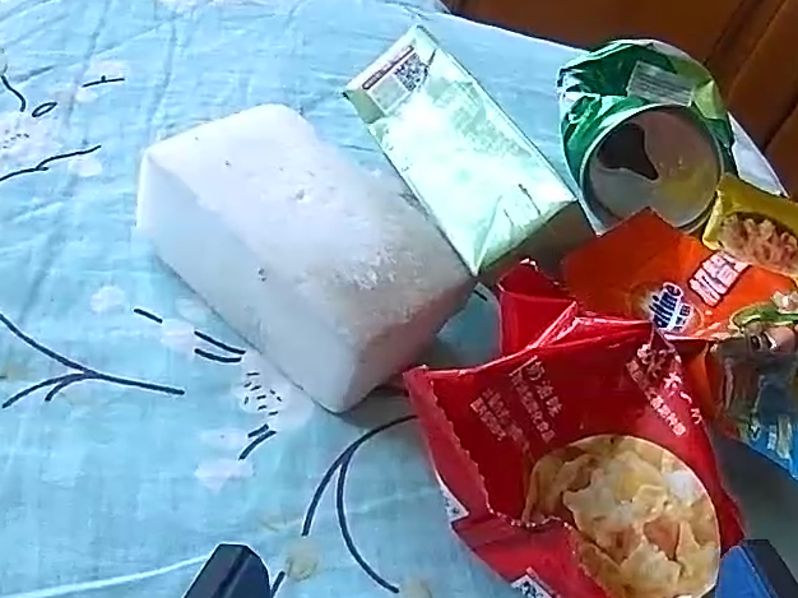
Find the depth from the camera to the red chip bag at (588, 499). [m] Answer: Estimated at 0.186 meters.
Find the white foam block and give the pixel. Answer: (301, 244)
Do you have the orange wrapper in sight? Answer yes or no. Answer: yes
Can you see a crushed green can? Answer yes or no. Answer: yes
